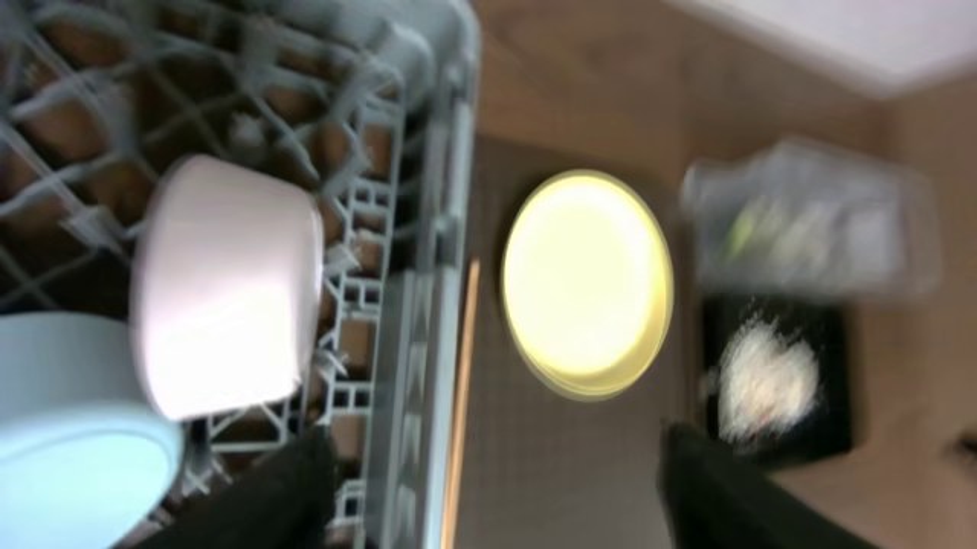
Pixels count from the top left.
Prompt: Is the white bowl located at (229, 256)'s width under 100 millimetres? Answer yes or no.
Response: yes

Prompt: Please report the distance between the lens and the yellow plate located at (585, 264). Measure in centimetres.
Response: About 43.9 centimetres from the camera.

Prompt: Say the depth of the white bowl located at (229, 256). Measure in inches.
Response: Looks like 7.9 inches.

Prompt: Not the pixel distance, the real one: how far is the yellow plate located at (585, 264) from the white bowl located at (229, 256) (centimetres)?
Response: ~30.5 centimetres

